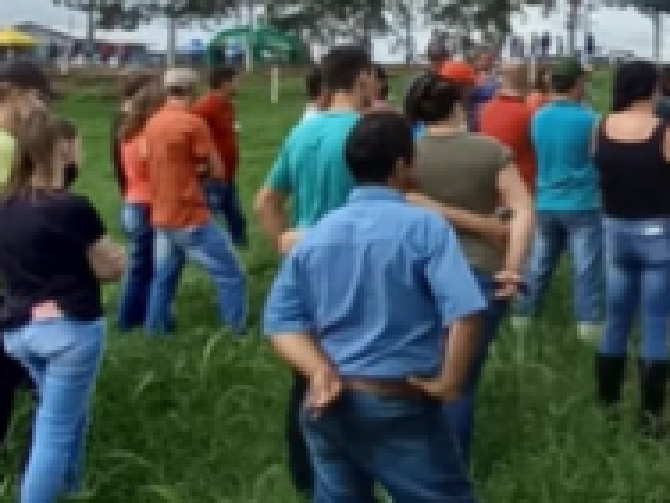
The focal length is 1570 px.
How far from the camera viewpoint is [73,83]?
44358 millimetres

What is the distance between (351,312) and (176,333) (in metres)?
4.13

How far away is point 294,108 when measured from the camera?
3167 centimetres

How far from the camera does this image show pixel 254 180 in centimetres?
1777

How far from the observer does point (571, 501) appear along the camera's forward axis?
515 cm

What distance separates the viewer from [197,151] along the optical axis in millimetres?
7644

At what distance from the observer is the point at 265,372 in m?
7.00

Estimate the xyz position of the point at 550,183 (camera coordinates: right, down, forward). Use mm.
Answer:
(890, -286, 6576)

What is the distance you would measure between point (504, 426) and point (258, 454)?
90 cm

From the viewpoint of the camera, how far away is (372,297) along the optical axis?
3.88 metres

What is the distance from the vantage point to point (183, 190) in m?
7.62

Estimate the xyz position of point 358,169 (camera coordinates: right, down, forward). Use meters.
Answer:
(0.07, -0.20, 4.03)

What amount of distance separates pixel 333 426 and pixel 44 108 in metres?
2.24

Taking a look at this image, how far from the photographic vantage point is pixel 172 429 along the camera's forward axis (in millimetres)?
6403

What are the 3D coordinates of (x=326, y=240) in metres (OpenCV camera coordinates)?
(-0.01, -0.03, 3.94)
